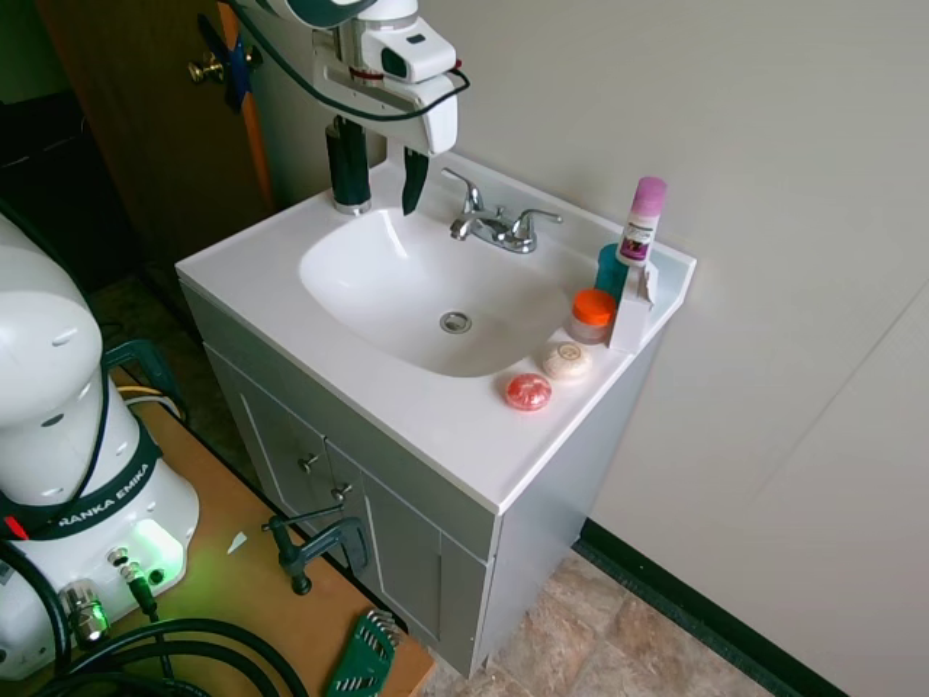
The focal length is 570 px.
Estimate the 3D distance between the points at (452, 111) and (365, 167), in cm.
17.8
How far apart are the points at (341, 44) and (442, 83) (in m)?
0.11
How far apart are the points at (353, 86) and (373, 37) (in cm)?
8.9
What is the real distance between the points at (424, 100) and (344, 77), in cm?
12.9
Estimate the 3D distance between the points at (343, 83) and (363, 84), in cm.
3.2
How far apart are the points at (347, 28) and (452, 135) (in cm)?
14.1
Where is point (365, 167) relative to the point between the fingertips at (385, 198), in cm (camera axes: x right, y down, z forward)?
-2.6, -3.9, 0.2
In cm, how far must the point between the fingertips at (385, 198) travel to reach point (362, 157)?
5.6
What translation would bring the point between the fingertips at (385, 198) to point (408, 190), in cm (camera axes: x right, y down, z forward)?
3.5, 0.6, -5.5
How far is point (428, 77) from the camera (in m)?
0.56
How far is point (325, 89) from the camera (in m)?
0.66
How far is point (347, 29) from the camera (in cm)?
55.2
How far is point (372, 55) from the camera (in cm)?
55.7
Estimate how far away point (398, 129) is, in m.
0.61
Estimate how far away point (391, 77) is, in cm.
56.8
